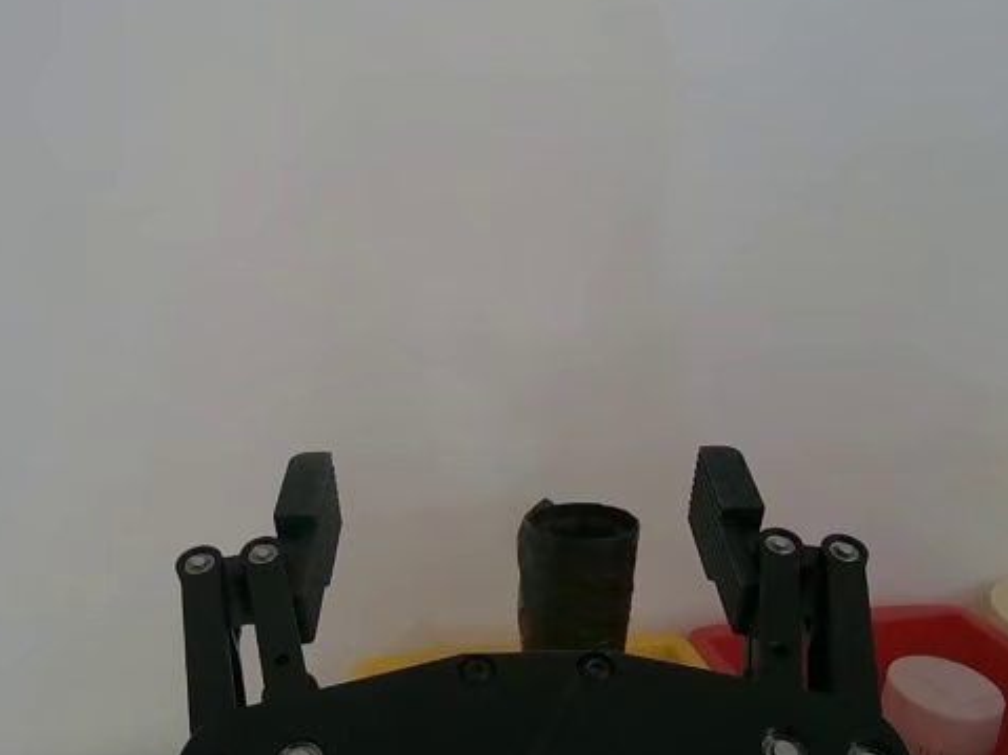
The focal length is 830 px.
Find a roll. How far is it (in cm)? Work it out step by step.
Location: (575, 575)
Edge pixels: (518, 575), (634, 575)
Size in pixels = 634 - 518 = 116 px
Real size ≈ 4.6 cm
Distance = focal length × real size / size in pixels = 830 × 4.6 / 116 = 32.9 cm
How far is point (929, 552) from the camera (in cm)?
50.7
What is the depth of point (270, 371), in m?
0.416
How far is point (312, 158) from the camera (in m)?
0.396
